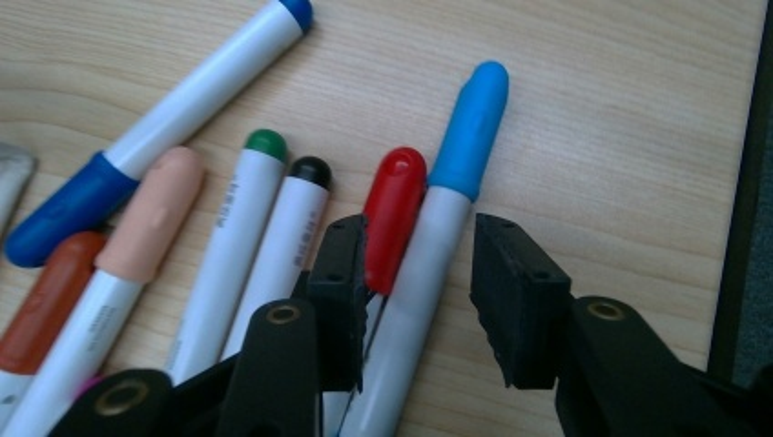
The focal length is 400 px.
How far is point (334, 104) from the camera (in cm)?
14.6
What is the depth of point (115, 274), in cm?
12.7
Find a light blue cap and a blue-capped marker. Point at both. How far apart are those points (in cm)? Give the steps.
Light blue cap: pixel (476, 117), depth: about 12.7 cm
Blue-capped marker: pixel (371, 417), depth: about 11.5 cm
Offset across the image: about 9.7 cm
Depth offset = 12.7 - 11.5 = 1.2 cm
Total distance = sqrt(offset across the image^2 + depth offset^2) = sqrt(9.7^2 + 1.2^2) = 9.8 cm
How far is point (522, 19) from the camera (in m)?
0.146
